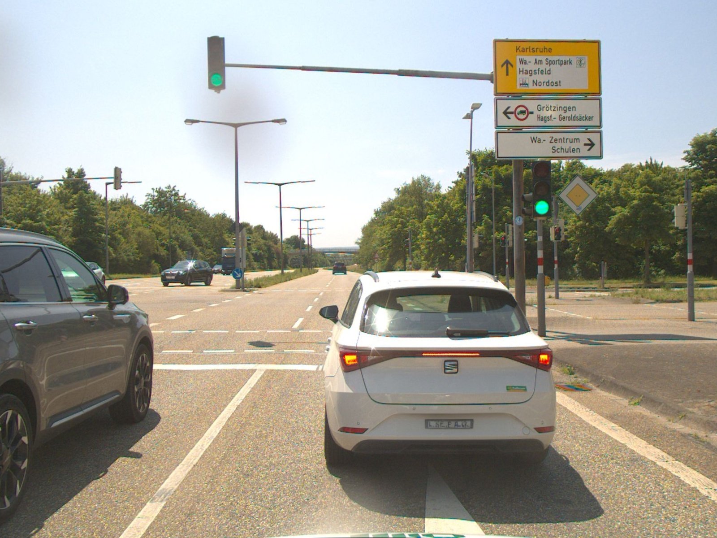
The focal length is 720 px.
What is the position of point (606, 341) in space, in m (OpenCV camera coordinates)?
(4.66, 1.30, 13.56)

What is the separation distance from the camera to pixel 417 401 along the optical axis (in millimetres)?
4708

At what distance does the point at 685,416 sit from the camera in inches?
271

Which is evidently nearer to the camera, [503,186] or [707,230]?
[707,230]

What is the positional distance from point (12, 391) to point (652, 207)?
151ft

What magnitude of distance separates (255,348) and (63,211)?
67.2 m

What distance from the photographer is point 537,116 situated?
1690cm

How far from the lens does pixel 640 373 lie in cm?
909

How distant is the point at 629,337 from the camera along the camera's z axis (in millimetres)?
14262

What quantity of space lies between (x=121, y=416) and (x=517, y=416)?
12.8 ft

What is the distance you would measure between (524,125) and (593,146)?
5.75 feet

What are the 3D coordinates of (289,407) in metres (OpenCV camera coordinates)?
(-0.74, 1.42, 7.80)

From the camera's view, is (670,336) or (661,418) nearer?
(661,418)

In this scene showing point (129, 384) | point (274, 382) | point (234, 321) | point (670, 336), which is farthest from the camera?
point (234, 321)

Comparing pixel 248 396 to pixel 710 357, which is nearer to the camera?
pixel 248 396

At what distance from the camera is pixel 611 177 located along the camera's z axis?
64.9 m

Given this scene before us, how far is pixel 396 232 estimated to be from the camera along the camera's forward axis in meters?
71.8

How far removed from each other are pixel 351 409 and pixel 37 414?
6.56 feet

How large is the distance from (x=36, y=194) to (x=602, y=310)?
54923 mm

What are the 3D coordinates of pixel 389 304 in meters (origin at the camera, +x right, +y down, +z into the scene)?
(0.22, 0.25, 5.26)

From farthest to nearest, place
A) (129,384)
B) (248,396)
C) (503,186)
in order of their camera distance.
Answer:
(503,186)
(248,396)
(129,384)

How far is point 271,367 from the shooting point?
10685 mm

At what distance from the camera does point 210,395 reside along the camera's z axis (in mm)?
8403
